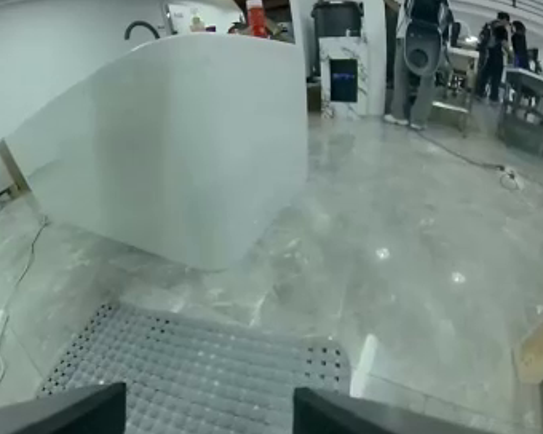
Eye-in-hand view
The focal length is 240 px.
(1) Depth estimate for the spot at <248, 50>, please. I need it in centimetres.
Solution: 56.6
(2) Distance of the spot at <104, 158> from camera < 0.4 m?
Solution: No
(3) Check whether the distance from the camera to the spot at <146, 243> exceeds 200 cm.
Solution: No
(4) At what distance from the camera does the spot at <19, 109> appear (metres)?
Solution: 2.027
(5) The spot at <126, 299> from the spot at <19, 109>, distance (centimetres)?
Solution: 355.0
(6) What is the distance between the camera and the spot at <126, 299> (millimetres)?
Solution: 563
